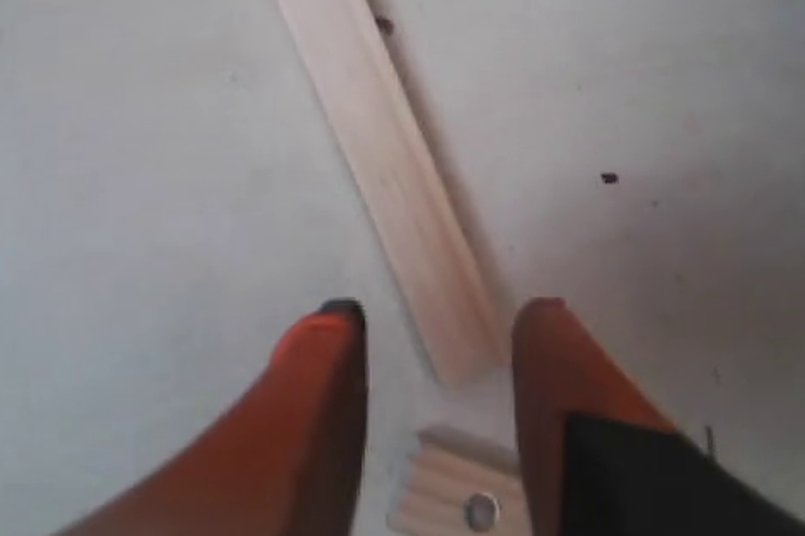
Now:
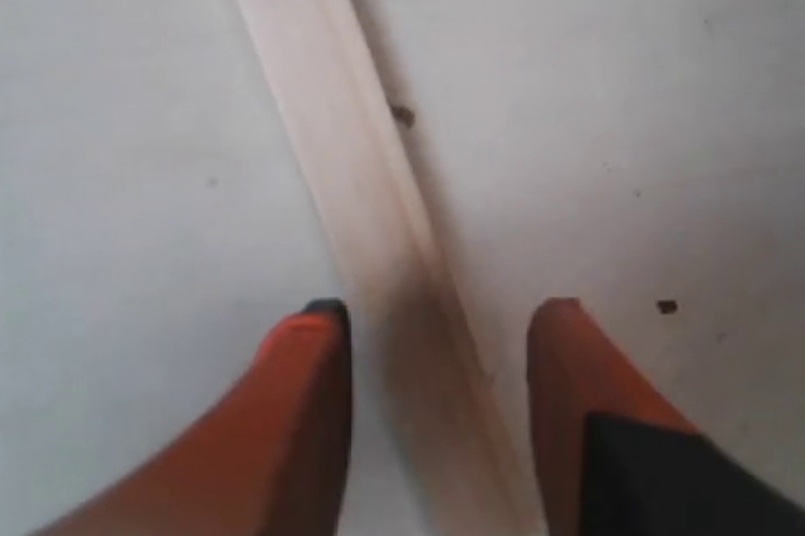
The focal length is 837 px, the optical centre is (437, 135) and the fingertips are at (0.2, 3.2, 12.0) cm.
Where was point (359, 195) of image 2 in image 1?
[353, 89]
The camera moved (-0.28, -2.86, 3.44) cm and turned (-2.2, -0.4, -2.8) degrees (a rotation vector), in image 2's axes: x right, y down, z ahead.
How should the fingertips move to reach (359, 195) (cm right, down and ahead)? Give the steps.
In image 1: (353, 89)
Lens distortion: small
Corrected for the turn = (353, 89) rotated by (2.2, 0.4, 2.8) degrees = (362, 53)
Parallax in y = 53 - 195 = -142 px
Pixels from centre = 53 - 135 = -82 px
Depth = (focal length · move down - pixels from centre · move ahead) / parallax = (837 · (-2.86) - (-82) · 3.44) / (-142) = (-2393.82 - (-282.08)) / (-142) = -2111.74 / (-142) = 14.9 cm
Right of the camera = (x - centre x) · depth / focal length = (359 - 437) · 14.9 / 837 = -1.4 cm
Down from the camera = (y - centre y) · depth / focal length = (195 - 135) · 14.9 / 837 = 1.1 cm
Offset = (right, down, depth) - fingertips = (-1.4, 1.1, 14.9) - (0.2, 3.2, 12.0) = (-1.6, -2.1, 2.9) cm
Between the fingers? no
